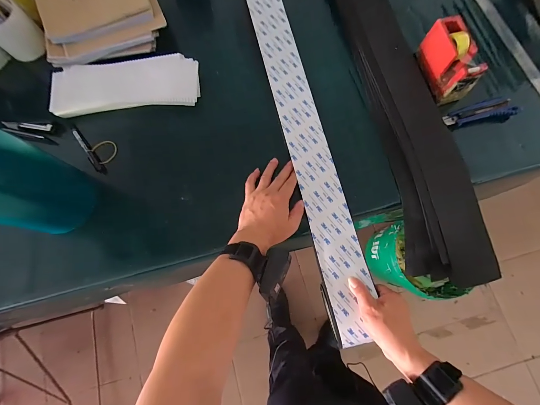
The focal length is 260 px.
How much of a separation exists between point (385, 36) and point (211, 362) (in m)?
0.645

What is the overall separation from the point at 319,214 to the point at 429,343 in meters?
1.001

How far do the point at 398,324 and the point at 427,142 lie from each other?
1.040ft

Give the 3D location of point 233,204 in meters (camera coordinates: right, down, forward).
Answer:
(-0.076, 0.005, 0.538)

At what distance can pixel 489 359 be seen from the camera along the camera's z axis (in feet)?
3.439

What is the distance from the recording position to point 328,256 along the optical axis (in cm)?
45.0

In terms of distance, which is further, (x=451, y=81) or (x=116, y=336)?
(x=116, y=336)

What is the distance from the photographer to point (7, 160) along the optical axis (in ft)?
1.213

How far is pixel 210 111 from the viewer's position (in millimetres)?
540

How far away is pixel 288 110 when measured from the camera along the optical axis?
514 millimetres

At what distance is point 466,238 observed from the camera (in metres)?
0.441

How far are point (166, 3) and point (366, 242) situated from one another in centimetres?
110.8

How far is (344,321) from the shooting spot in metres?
0.419

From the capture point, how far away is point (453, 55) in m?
0.468

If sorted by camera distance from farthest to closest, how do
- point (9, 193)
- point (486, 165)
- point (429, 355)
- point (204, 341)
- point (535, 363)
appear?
point (535, 363) → point (486, 165) → point (9, 193) → point (429, 355) → point (204, 341)

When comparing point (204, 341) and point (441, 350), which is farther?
point (441, 350)

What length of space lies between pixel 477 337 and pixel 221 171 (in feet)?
4.163

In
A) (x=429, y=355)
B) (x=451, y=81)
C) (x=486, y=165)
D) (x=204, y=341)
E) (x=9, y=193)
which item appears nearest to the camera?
(x=204, y=341)

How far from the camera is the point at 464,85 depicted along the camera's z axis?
0.481m

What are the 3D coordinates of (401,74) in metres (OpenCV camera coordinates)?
(0.260, -0.251, 0.503)

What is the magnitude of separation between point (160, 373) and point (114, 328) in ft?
3.716

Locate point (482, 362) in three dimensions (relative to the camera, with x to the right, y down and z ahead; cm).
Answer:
(87.8, 66.3, 105.2)

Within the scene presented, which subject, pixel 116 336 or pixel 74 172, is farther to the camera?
pixel 116 336
